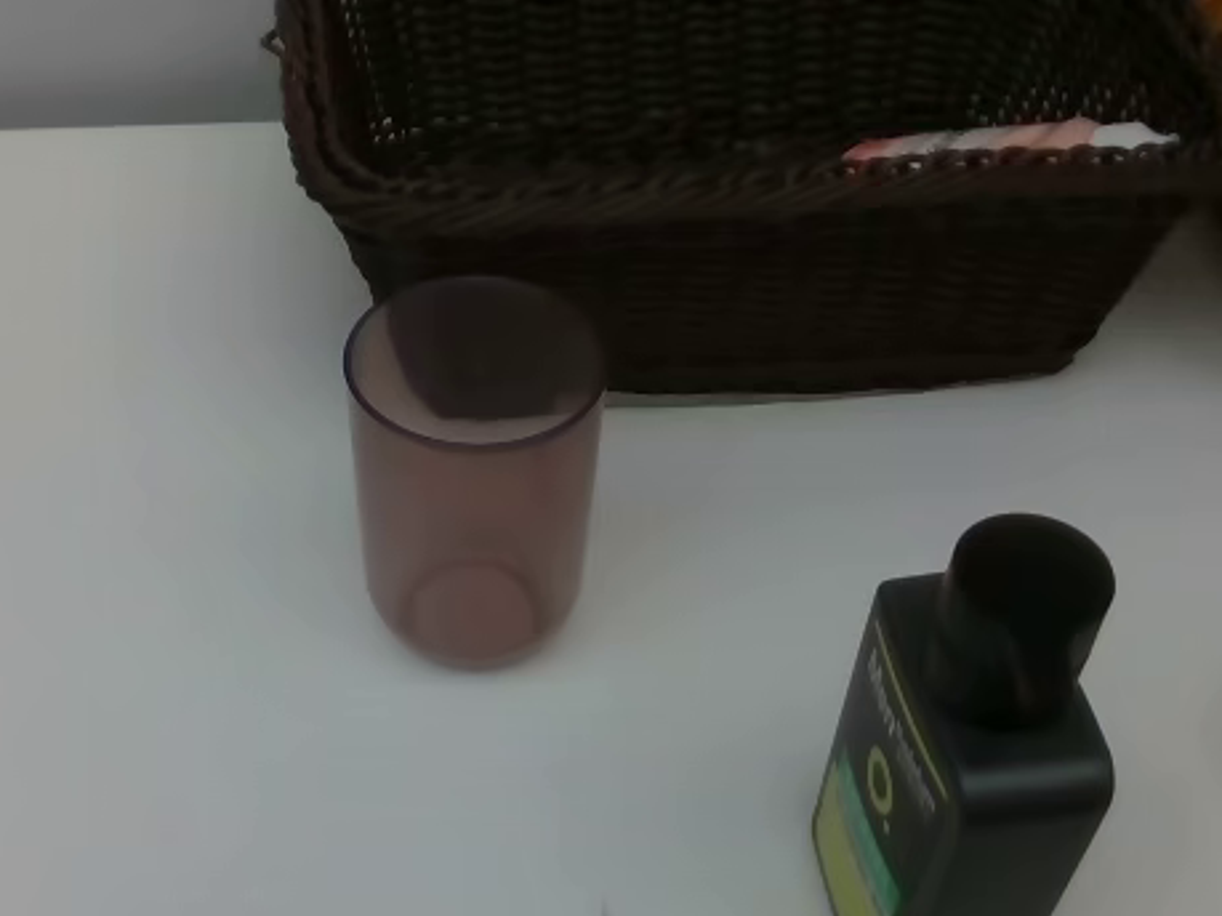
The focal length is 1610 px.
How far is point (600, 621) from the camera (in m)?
0.49
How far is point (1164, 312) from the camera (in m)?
0.59
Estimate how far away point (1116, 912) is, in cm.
43.0
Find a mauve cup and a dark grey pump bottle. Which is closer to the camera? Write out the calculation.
Mauve cup: at (475, 475), depth ≈ 40.4 cm
Dark grey pump bottle: at (965, 778), depth ≈ 33.2 cm
Depths: 33.2 < 40.4
Closer to the camera: dark grey pump bottle
